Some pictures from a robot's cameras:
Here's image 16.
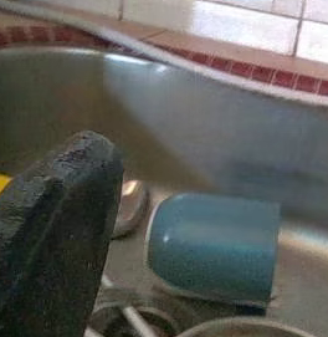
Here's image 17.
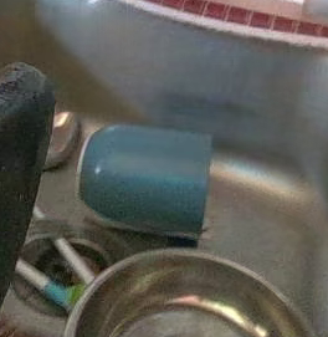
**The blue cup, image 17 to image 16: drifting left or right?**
right

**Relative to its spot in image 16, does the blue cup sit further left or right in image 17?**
left

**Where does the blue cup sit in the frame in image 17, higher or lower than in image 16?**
higher

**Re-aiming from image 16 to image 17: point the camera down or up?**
down

